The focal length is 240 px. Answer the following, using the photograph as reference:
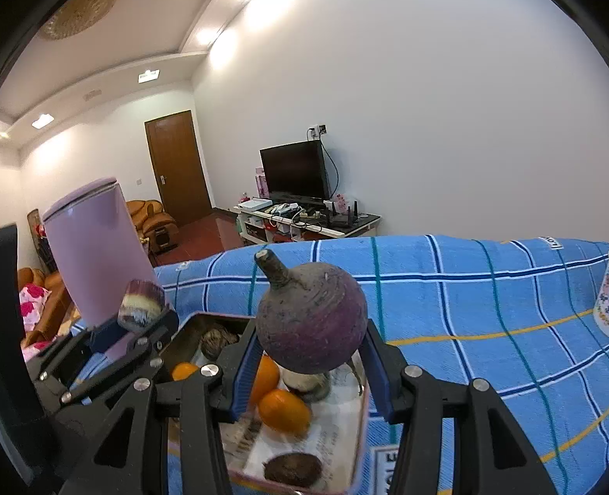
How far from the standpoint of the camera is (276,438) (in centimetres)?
14.8

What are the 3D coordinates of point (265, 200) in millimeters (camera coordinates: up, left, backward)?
(451, 378, -2256)

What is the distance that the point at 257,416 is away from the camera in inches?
6.64

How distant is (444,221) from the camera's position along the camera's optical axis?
1194mm

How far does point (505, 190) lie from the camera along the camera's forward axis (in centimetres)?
84.2

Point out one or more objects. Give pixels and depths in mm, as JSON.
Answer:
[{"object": "round purple root", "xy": [311, 318], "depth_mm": 85}]

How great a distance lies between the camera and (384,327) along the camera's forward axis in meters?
0.24

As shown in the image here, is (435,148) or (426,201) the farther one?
(426,201)

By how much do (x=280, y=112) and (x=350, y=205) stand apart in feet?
3.67

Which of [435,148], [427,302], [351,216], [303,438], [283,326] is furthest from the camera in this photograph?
[351,216]

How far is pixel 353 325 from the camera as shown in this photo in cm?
8.7

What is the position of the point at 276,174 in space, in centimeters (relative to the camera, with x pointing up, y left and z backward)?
(64.7, 25.1, -203.6)

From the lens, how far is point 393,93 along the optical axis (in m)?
1.11

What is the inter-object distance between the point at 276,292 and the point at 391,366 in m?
0.05

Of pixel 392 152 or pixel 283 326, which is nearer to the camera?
pixel 283 326

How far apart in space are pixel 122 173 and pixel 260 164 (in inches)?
103.51

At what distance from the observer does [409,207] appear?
1.35 m

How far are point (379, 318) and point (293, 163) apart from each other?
1.75 metres
